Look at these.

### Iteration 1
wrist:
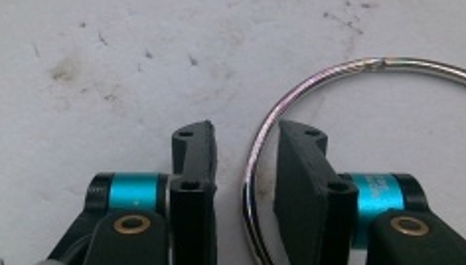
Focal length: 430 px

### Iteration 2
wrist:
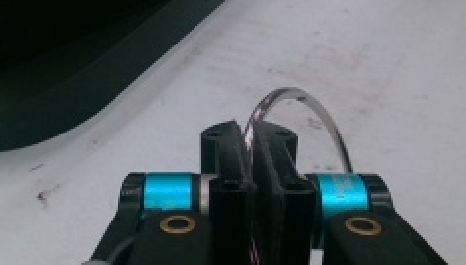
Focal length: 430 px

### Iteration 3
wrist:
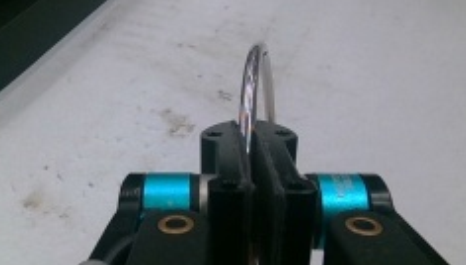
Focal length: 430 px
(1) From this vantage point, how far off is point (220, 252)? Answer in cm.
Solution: 8.5
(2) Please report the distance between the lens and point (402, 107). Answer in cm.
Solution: 22.1
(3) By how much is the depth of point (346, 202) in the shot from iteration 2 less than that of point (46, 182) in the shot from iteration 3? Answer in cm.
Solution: 10.4
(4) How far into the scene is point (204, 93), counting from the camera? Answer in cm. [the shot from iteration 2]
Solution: 25.7
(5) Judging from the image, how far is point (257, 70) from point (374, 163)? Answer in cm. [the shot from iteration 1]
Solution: 4.3
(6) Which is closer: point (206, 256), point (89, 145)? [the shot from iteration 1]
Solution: point (206, 256)
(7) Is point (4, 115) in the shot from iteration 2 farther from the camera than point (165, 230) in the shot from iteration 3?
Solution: yes
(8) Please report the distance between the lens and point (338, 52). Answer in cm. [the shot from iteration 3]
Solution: 25.1
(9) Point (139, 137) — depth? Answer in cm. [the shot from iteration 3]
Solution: 20.9
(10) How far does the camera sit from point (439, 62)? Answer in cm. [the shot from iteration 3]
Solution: 24.4
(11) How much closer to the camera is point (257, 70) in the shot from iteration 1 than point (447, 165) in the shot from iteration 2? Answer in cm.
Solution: 7.1
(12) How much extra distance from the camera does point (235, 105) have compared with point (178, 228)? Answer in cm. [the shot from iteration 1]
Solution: 5.2
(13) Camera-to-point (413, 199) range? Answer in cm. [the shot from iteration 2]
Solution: 19.2
